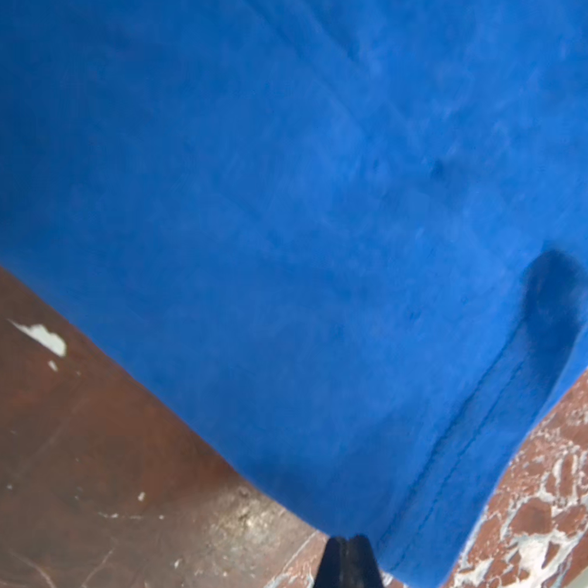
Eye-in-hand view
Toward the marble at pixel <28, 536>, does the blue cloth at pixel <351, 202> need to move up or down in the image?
down

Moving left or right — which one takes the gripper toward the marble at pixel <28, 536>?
left

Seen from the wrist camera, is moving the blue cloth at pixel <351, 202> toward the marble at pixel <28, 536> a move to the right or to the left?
left

